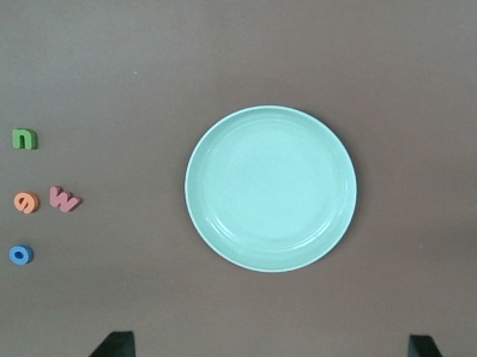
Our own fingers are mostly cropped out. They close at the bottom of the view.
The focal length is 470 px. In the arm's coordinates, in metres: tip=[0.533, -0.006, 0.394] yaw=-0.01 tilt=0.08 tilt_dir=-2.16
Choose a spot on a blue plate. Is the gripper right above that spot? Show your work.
Blue plate: at (270, 174)
Where the gripper would land: (308, 166)
Offset right in the image ≈ -0.045 m
Offset up in the image ≈ -0.009 m
Image right, in the arm's axes = (cos(yaw), sin(yaw)) = (cos(-0.01), sin(-0.01)) = (1.000, -0.010)
Image up, in the arm's axes = (-sin(yaw), cos(yaw)) = (0.010, 1.000)
Move = offset right * image right + offset up * image up = -0.045 * (1.000, -0.010) + (-0.009) * (0.010, 1.000) = (-0.045, -0.009) m
New position = tip + move = (0.533, -0.006) + (-0.045, -0.009) = (0.488, -0.015) m
Length of the move = sqrt((-0.045)^2 + (-0.009)^2) = 0.046 m
Lined up (within 0.02 m)? 0.046 >= 0.02, so no
